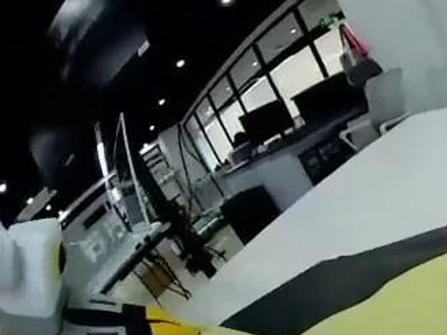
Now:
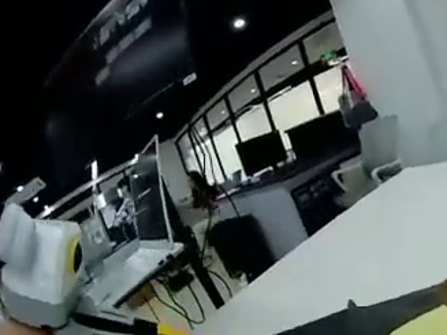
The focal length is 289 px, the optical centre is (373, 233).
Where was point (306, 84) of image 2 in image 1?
[307, 49]
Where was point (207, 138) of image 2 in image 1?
[214, 117]
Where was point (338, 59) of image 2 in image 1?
[337, 21]
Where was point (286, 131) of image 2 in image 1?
[291, 99]
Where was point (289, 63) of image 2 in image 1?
[287, 32]
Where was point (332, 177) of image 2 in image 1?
[341, 137]
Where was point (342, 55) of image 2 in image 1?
[341, 17]
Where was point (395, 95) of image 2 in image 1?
[398, 48]
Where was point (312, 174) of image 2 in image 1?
[319, 136]
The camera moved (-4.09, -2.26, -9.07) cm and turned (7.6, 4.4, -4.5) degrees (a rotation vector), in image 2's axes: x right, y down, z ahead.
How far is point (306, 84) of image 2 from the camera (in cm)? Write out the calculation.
In image 1: (307, 49)
Lens distortion: too large to triangulate
Estimated depth ≈ 346.3 cm
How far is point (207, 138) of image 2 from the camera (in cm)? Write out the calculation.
In image 1: (214, 117)
Lens distortion: too large to triangulate
Estimated depth ≈ 489.4 cm
